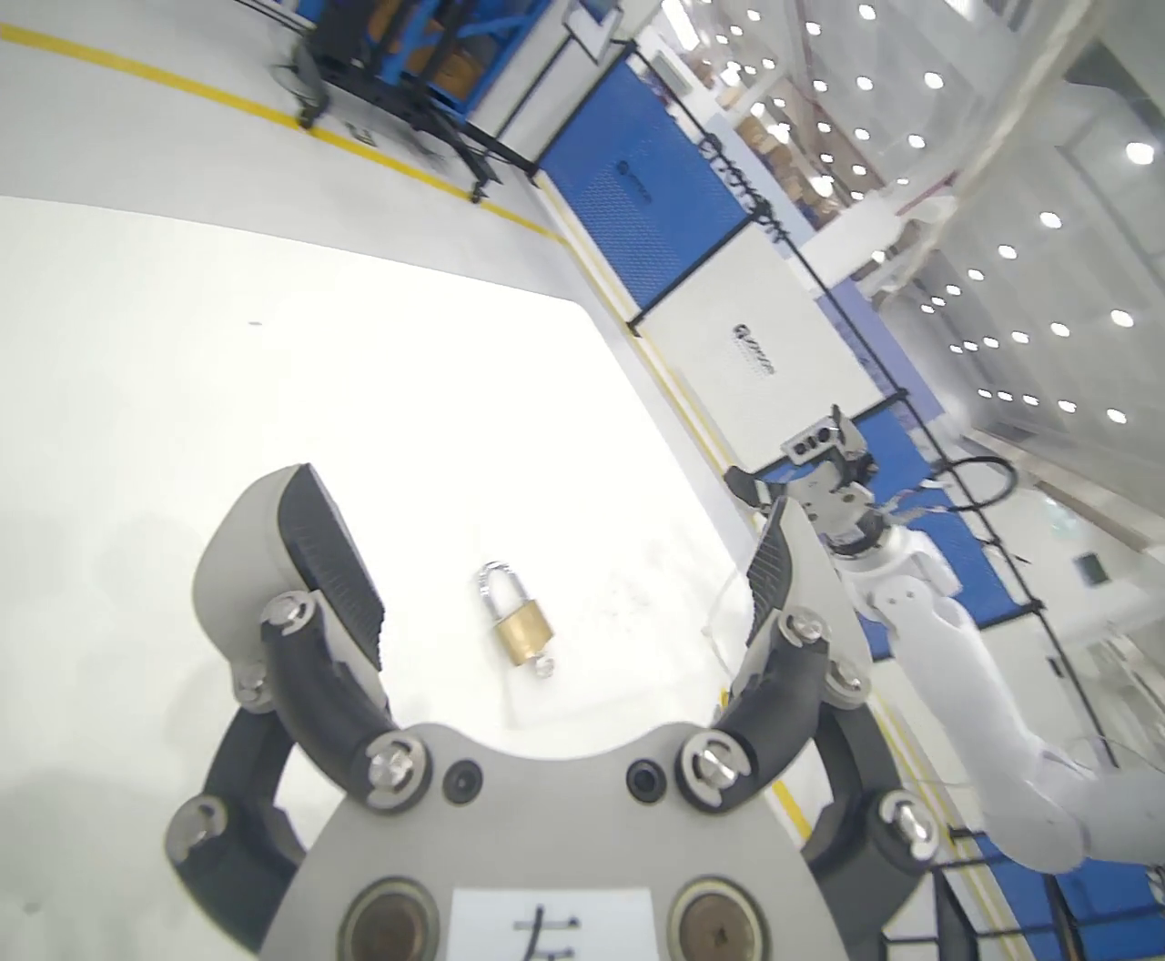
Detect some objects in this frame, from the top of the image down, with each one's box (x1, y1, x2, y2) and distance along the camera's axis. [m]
1. cardboard box: [369, 0, 484, 100], 2.272 m
2. white partition panel: [471, 0, 658, 160], 2.641 m
3. blue partition panel: [542, 64, 745, 307], 2.916 m
4. white partition panel: [641, 226, 881, 470], 2.792 m
5. blue partition panel: [765, 407, 1017, 660], 2.514 m
6. brass padlock: [478, 561, 554, 678], 0.325 m

